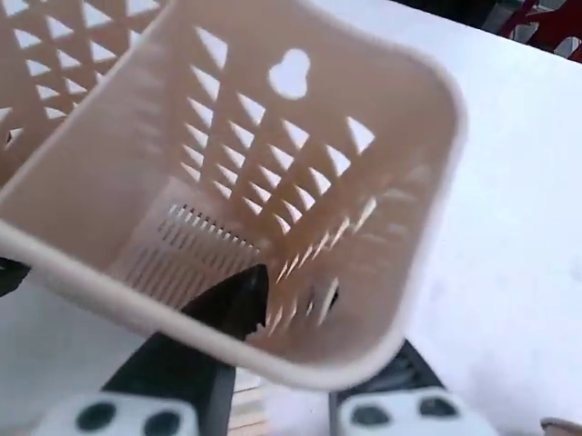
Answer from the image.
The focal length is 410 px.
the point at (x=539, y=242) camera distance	25.1 cm.
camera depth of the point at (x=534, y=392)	21.8 cm.
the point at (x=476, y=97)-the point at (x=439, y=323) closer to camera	The point at (x=439, y=323).
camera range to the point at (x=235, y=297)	11.8 cm.
